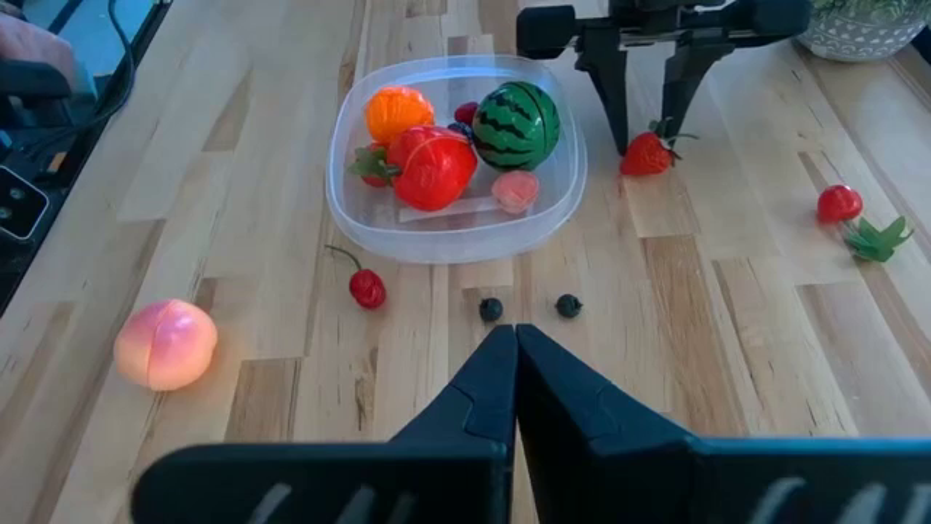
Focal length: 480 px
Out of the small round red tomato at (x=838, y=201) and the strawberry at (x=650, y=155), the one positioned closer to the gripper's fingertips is the strawberry.
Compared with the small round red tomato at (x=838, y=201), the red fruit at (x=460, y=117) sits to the left in the photo.
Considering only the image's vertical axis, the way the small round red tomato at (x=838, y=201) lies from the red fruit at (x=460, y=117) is down.
